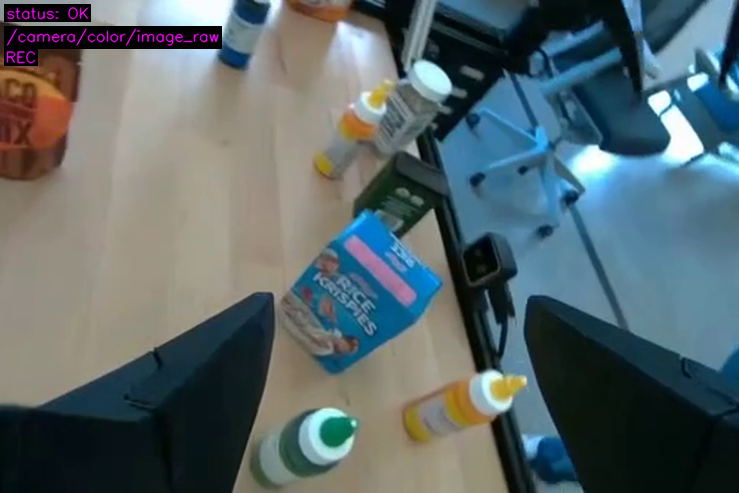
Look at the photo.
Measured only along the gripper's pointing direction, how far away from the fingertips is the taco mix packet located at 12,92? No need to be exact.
roughly 0.21 m

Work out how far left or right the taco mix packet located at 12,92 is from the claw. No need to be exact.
0.22 m left

